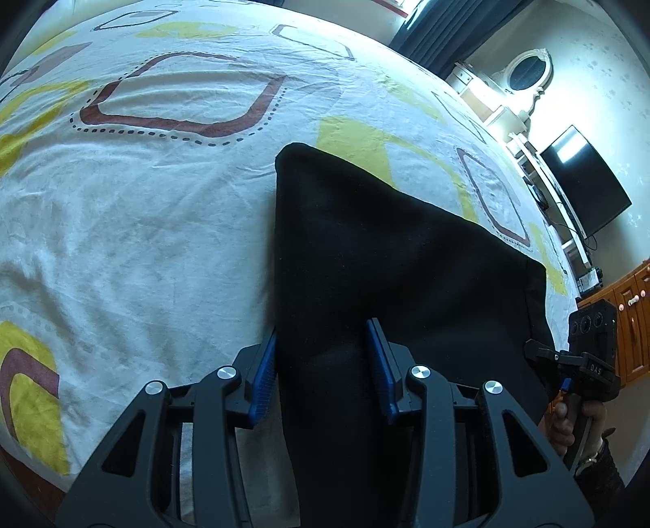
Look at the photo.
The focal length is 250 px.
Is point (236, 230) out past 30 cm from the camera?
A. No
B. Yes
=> A
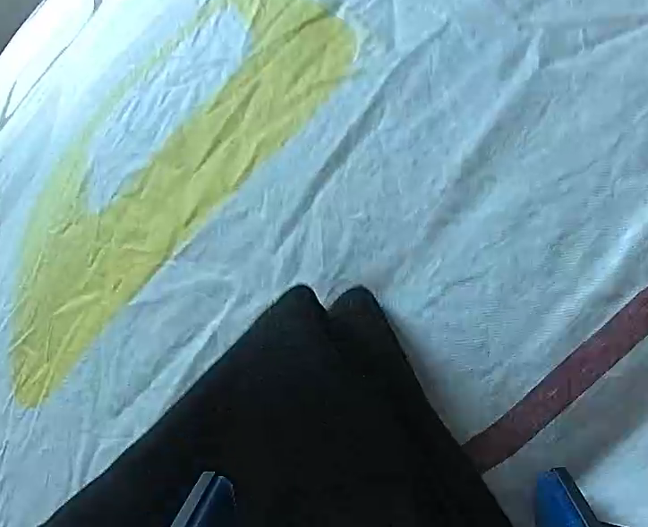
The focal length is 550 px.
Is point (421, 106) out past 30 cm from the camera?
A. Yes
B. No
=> B
